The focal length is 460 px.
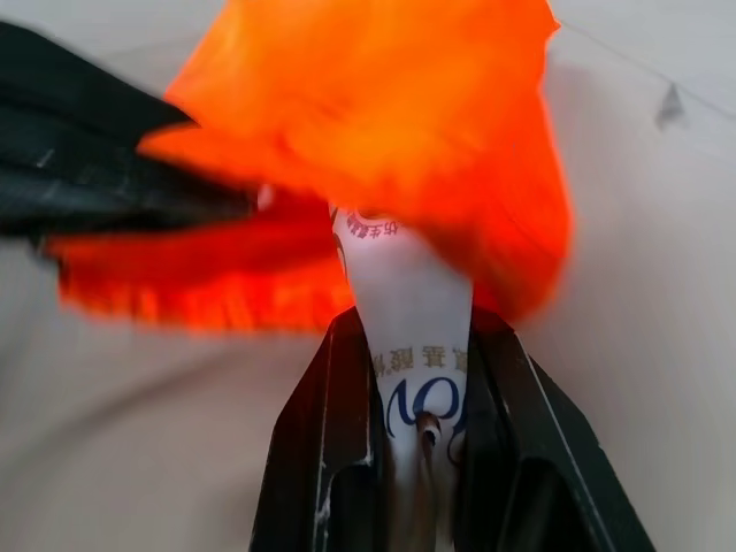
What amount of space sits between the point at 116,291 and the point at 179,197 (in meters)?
0.047

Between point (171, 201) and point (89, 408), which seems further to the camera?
point (89, 408)

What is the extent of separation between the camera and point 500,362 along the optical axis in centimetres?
6.8

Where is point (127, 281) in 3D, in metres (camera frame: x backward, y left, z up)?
(-0.114, 0.059, -0.002)

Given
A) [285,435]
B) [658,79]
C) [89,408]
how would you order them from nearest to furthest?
[285,435]
[89,408]
[658,79]

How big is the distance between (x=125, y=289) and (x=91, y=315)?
2.4cm

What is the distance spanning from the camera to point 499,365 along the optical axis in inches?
2.66

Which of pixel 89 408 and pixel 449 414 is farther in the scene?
pixel 89 408

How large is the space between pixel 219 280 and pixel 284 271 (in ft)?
0.068

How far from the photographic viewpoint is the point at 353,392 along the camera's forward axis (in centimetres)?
6.4

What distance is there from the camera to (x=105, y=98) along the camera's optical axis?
7.9 centimetres

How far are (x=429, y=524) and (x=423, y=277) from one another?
35mm

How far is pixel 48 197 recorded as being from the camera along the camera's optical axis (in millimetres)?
78

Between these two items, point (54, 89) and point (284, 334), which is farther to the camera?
point (284, 334)

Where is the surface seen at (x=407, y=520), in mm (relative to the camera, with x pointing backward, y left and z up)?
(-63, -6, -34)

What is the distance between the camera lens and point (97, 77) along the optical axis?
7.9 centimetres

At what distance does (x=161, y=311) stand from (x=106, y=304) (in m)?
0.013

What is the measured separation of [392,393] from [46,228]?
7.1 cm

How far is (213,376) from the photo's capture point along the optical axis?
11.6cm

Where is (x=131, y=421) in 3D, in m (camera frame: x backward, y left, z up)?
(-0.110, 0.056, -0.036)

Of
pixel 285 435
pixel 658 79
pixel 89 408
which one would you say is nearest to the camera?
pixel 285 435

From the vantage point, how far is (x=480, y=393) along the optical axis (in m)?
0.065

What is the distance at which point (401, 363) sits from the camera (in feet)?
0.216
